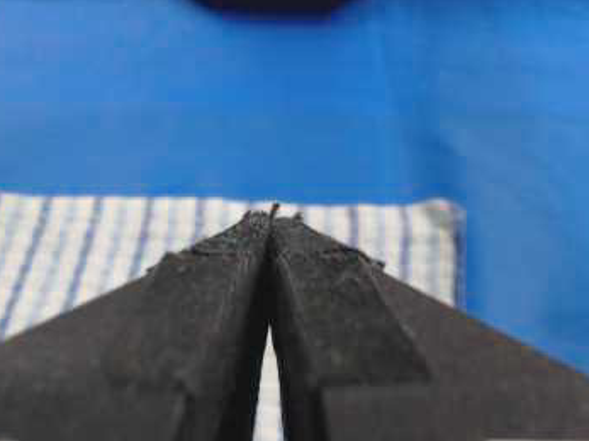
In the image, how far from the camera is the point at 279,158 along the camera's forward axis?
1.889ft

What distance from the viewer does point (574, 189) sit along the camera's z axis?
1.822 ft

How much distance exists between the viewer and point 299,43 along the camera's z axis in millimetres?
641

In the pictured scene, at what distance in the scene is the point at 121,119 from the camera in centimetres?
58.1

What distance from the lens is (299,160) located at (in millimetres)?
576

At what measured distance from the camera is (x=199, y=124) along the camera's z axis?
22.94 inches
